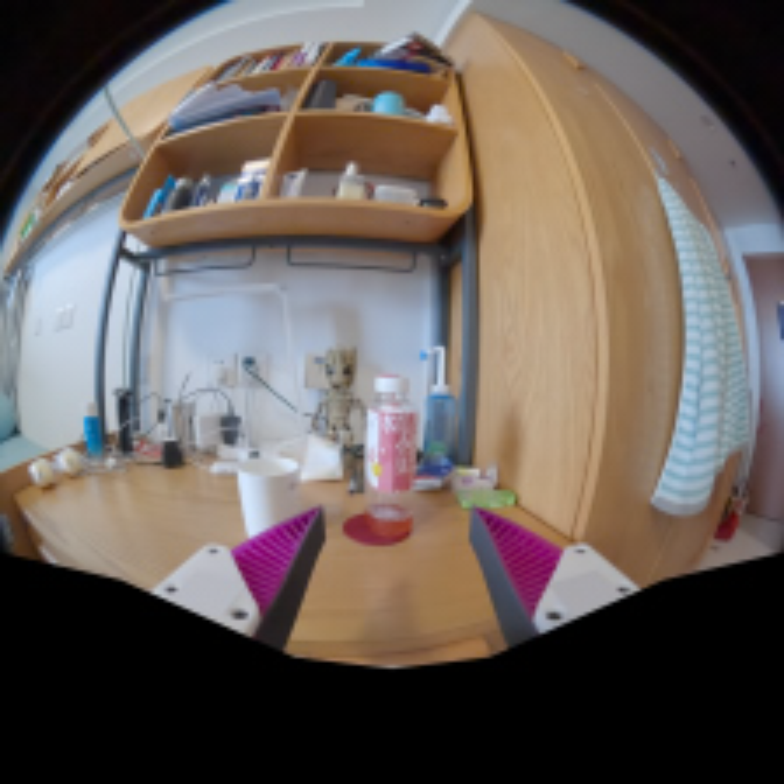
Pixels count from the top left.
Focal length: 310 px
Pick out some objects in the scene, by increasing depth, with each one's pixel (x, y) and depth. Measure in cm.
- white cup: [267, 488], 29.1 cm
- pink plastic bottle: [390, 439], 33.5 cm
- red round coaster: [358, 530], 35.4 cm
- groot figurine: [337, 404], 61.4 cm
- blue bottle: [442, 414], 63.0 cm

